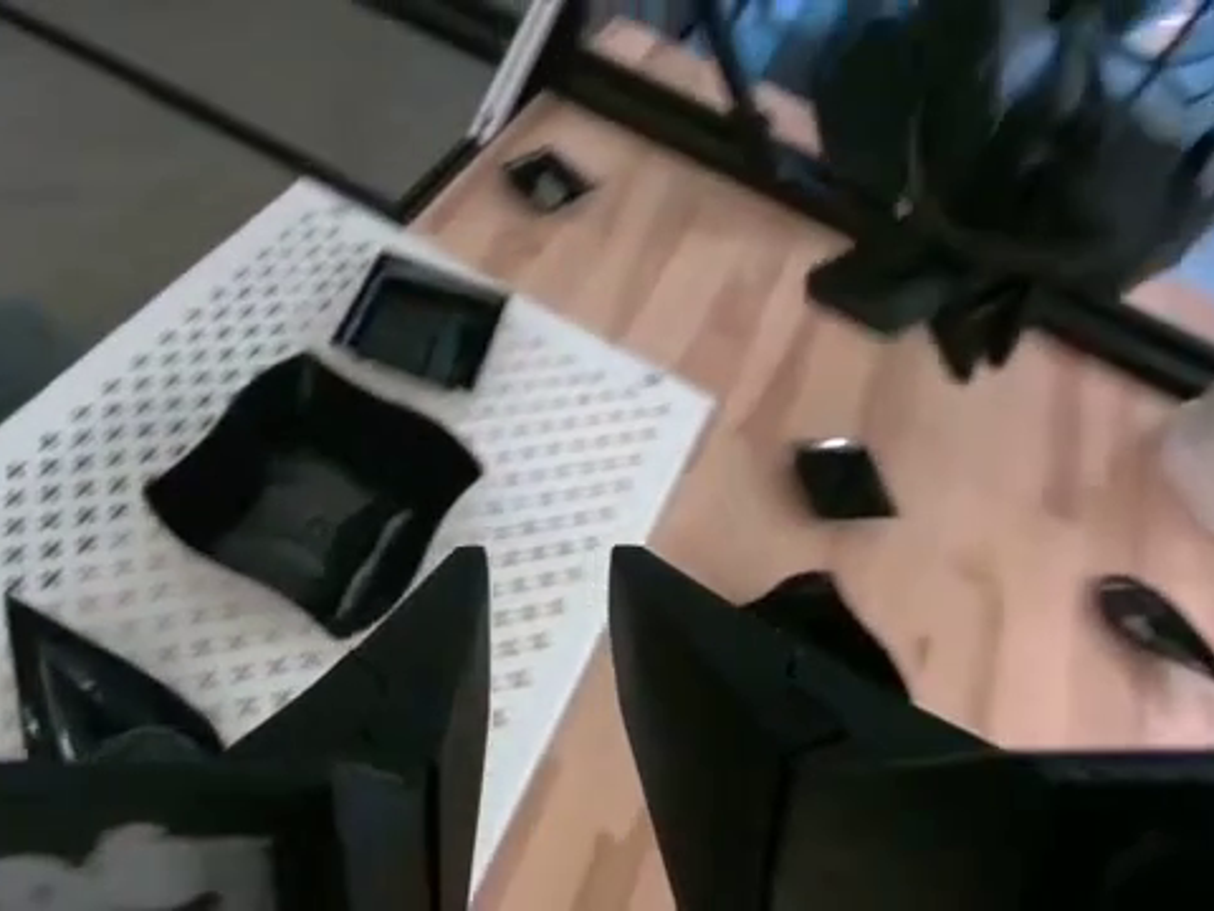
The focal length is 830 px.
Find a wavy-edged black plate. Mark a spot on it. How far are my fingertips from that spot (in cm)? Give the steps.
Where the fingertips would meet: at (570, 590), depth ≈ 10.9 cm
Wavy-edged black plate: at (309, 494), depth ≈ 30.6 cm
Ahead = object depth - fingertip depth = 30.6 - 10.9 = 19.7 cm
Right of the fingertips ≈ -7.8 cm
Down from the fingertips ≈ -0.2 cm
Distance = √(ahead² + right² + down²) = √(19.7² + (-7.8)² + (-0.2)²) = 21.2 cm
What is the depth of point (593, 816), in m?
0.414
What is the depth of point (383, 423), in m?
0.298
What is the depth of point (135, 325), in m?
0.339
